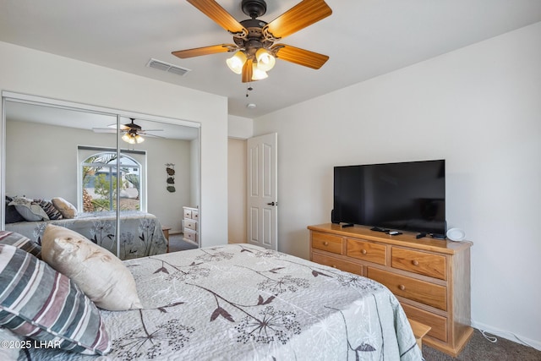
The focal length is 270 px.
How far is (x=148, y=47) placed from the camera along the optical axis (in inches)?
97.6

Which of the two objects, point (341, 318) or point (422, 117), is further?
point (422, 117)

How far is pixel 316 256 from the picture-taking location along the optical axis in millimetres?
3027

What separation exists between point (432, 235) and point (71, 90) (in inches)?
149

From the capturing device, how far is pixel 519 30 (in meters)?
2.18

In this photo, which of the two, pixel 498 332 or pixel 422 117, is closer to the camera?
pixel 498 332

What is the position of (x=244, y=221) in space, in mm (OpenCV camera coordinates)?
(-505, 811, 5199)

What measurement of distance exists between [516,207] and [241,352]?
252 centimetres

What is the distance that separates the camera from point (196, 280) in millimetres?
1488

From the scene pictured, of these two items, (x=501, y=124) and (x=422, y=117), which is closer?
(x=501, y=124)

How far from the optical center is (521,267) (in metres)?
2.16

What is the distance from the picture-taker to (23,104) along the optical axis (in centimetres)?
251

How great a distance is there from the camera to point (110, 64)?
9.24 ft

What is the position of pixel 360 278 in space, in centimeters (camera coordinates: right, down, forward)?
(52, 57, 154)

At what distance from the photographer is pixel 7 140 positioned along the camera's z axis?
2438 millimetres

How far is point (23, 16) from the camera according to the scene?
2.02 m

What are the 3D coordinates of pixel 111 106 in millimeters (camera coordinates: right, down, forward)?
(-1759, -821, 2934)

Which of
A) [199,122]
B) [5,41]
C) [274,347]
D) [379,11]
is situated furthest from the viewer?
[199,122]

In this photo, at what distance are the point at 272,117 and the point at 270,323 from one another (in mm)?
3898

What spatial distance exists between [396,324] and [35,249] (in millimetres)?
1792

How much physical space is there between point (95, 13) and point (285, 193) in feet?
10.4

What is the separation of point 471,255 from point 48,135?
13.8 ft

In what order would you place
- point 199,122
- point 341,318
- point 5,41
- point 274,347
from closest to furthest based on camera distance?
1. point 274,347
2. point 341,318
3. point 5,41
4. point 199,122
